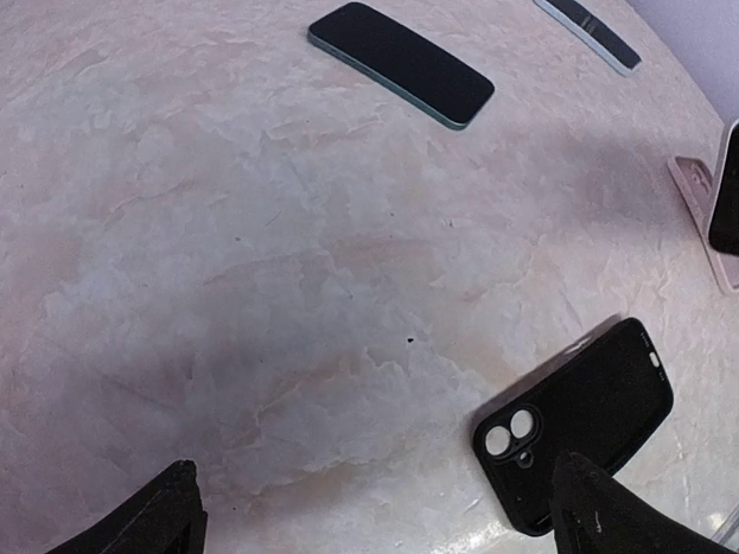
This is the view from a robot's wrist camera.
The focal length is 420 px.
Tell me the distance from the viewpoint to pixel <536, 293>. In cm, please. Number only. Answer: 24.7
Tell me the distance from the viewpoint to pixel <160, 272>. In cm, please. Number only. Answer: 20.4
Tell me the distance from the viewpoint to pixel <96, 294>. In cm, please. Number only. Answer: 19.2
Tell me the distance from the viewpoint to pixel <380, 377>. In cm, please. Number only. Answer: 20.9
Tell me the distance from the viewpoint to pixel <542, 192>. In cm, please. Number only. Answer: 28.0
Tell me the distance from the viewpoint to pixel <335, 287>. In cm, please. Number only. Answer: 22.2
